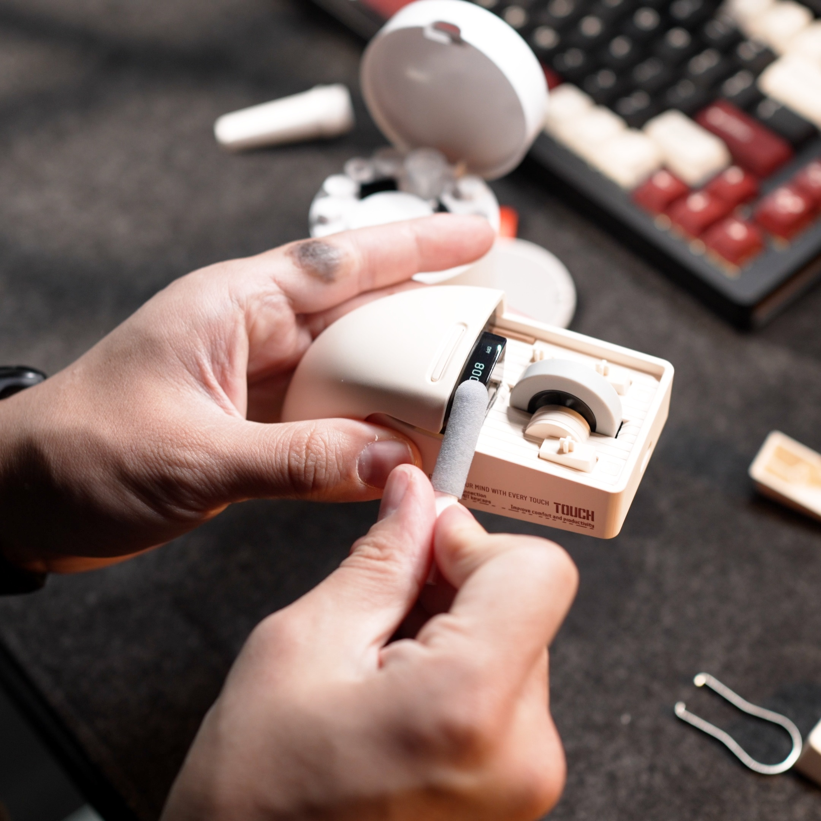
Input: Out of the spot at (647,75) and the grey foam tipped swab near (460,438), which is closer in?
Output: the grey foam tipped swab near (460,438)
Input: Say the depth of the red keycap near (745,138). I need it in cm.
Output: 42.6 centimeters
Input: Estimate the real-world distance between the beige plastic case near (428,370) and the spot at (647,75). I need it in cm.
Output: 21.9 centimeters
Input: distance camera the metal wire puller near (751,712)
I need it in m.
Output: 0.346 meters
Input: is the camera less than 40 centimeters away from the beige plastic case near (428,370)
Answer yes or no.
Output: yes
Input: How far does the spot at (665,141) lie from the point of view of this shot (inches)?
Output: 17.0 inches
